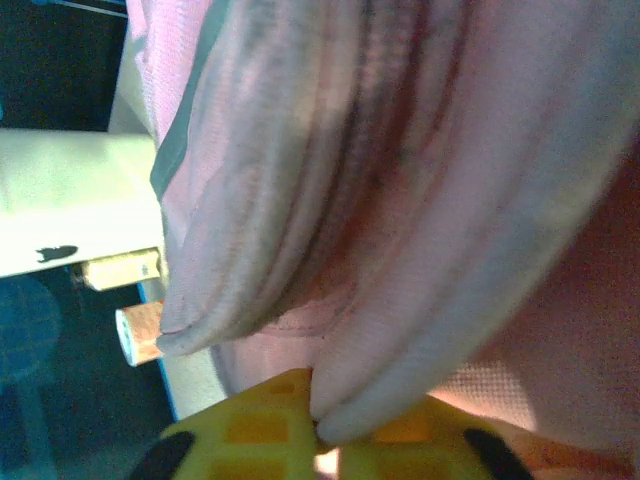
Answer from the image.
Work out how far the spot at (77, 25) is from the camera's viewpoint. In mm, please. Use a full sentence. From the viewpoint of this photo, the spot at (77, 25) is 496 millimetres away.
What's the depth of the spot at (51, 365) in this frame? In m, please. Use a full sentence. In this image, the depth of the spot at (51, 365) is roughly 0.612 metres.
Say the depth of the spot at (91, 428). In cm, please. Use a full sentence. The camera is separated from the spot at (91, 428) by 61.5 centimetres.
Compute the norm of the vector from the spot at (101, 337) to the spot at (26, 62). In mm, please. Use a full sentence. The Euclidean distance from the spot at (101, 337) to the spot at (26, 62) measures 428 millimetres.
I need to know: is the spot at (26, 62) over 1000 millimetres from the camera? no
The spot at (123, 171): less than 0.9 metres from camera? yes
